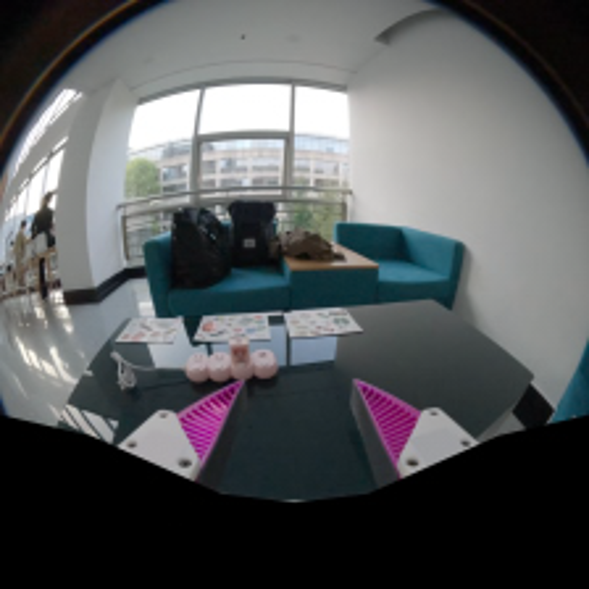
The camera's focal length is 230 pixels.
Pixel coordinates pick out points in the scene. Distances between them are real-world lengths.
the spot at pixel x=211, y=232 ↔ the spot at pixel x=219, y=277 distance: 27 cm
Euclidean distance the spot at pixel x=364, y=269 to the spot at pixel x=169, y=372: 95 cm
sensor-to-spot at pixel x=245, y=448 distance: 29 cm
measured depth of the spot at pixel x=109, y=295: 207 cm
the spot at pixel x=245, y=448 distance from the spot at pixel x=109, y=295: 280 cm
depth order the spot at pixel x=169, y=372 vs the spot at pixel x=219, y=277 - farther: The spot at pixel x=219, y=277
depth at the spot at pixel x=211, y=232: 118 cm
